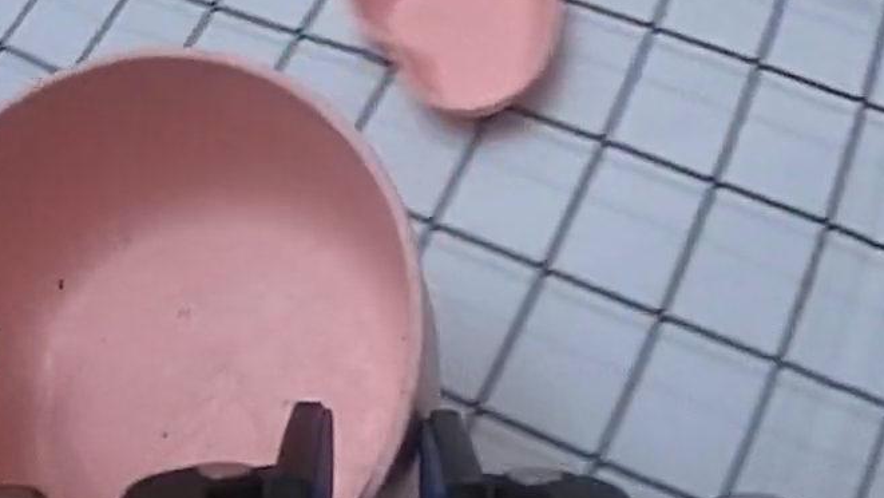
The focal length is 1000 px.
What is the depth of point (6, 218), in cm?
19.1
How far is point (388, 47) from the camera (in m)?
0.327
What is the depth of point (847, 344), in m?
0.274
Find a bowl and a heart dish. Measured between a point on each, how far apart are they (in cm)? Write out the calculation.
Bowl: at (158, 291), depth ~ 20.2 cm
Heart dish: at (466, 23), depth ~ 34.2 cm
Gap across the image ~ 11.0 cm
Depth gap = 34.2 - 20.2 = 14.0 cm
Distance = sqrt(gap across the image**2 + depth gap**2) = sqrt(11.0**2 + 14.0**2) = 17.8 cm
